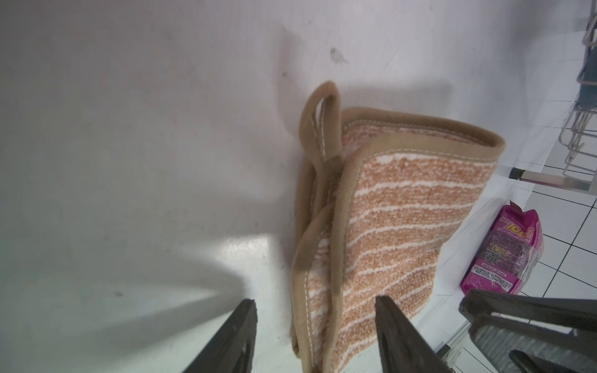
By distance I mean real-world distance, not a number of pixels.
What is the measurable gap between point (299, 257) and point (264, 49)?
0.229 feet

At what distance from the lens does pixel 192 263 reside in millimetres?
80

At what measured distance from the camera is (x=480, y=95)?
0.545 feet

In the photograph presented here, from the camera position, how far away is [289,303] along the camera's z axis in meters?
0.12

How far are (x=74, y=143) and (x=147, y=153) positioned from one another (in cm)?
1.5

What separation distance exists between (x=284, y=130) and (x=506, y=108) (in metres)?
0.26

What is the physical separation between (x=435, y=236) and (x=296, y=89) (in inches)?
4.95

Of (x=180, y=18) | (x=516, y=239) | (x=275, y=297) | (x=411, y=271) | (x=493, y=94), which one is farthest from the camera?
(x=516, y=239)

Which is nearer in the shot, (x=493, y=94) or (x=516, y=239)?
(x=493, y=94)

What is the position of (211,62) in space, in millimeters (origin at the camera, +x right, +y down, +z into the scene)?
(-26, -33, 61)

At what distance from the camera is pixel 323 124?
0.261 feet

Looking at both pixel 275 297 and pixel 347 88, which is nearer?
pixel 347 88

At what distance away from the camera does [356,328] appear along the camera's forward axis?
0.12 meters

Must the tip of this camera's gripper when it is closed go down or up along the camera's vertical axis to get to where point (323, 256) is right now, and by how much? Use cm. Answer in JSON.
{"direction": "up", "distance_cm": 2.3}

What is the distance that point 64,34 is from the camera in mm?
45

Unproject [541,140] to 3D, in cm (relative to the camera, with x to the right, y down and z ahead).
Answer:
(45.5, -7.8, 39.4)

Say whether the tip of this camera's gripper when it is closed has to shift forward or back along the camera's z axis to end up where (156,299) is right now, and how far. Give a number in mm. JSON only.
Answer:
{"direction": "back", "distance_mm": 19}

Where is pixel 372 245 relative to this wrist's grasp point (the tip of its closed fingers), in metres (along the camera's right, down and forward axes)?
(0.035, -0.023, 0.007)

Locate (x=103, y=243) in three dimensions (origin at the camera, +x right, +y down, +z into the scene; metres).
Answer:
(-0.059, 0.016, 0.062)

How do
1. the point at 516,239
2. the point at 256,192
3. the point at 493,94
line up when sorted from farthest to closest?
the point at 516,239, the point at 493,94, the point at 256,192

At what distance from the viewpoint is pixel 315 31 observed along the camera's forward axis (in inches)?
2.88

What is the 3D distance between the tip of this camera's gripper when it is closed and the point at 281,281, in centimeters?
2.0

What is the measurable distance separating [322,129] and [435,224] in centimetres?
9.7

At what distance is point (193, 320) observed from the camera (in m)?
0.09

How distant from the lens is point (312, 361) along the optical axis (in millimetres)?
96

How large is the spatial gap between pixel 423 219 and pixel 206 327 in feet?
0.40

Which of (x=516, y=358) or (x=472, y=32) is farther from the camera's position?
(x=472, y=32)
